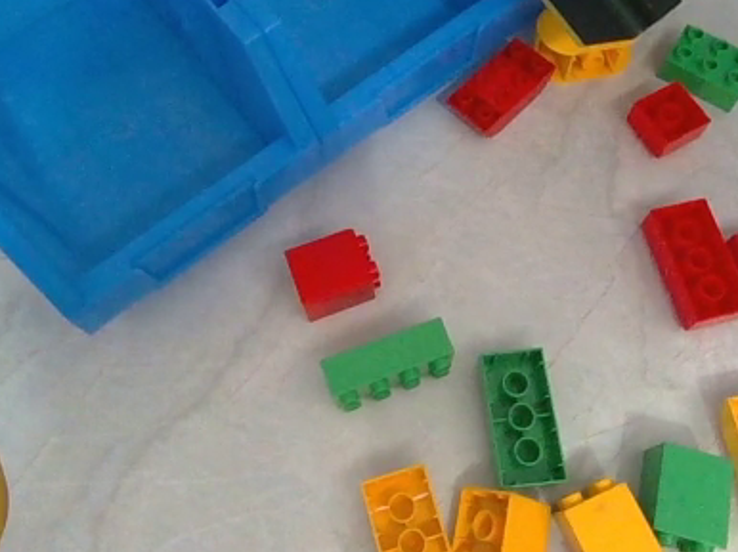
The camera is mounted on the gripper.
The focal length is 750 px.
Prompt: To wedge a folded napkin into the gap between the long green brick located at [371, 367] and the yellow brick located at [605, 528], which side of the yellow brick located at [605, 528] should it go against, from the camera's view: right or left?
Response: left

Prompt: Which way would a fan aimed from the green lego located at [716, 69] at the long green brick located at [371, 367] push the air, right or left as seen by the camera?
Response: left

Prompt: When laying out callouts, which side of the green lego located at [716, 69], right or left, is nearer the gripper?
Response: left

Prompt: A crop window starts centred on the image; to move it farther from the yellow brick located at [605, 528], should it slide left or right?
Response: left

